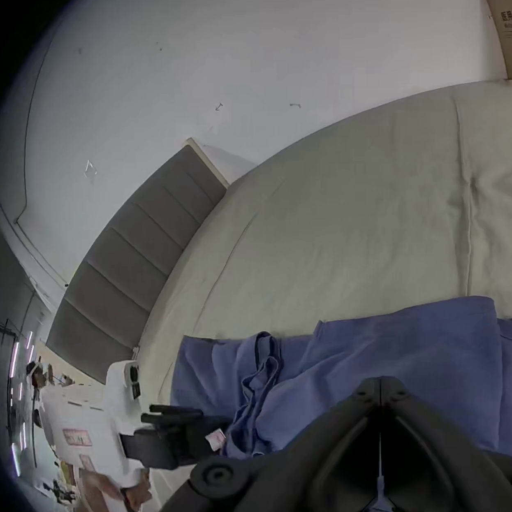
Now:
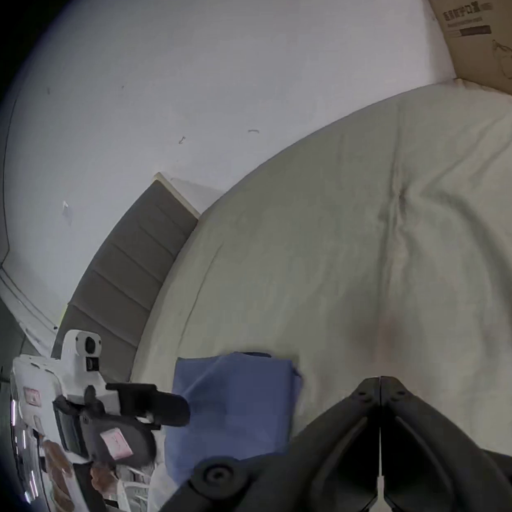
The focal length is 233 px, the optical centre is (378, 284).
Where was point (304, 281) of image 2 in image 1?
[364, 260]
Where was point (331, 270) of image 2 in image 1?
[398, 252]
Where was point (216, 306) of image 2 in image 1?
[248, 279]
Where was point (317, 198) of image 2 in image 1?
[372, 176]
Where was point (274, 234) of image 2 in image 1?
[322, 208]
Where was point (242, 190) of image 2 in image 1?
[278, 164]
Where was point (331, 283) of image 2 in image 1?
[398, 265]
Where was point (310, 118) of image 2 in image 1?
[355, 99]
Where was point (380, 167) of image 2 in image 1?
[443, 154]
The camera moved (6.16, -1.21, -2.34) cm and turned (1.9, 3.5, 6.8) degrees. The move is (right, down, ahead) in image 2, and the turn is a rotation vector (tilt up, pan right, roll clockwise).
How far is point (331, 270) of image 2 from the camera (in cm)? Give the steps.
In image 1: (398, 252)
Lens distortion: small
With the camera's turn undone = (398, 252) rotated by (-1.9, -3.5, -6.8) degrees = (380, 259)
Shift in x = 380 - 331 = 49 px
Pixels from centre = 380 - 378 = 2 px
Depth = (focal length * move right - pixels from centre * move ahead) / shift = (233 * 6.16 - 2 * (-2.34)) / 49 = (1435.28 - (-4.68)) / 49 = 1439.96 / 49 = 29.4 cm
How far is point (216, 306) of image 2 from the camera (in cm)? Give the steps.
In image 1: (248, 279)
Lens distortion: too large to triangulate
Depth by eye: about 37.4 cm
